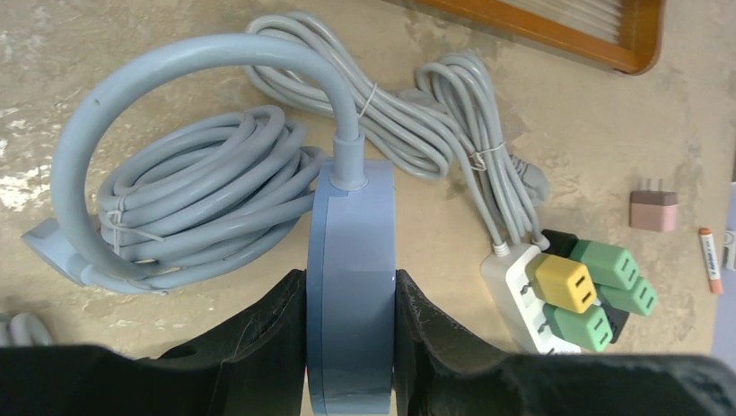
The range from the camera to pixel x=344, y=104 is 11.2 centimeters.
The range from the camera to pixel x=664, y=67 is 48.1 centimeters.
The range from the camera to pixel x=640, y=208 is 45.8 centimeters.
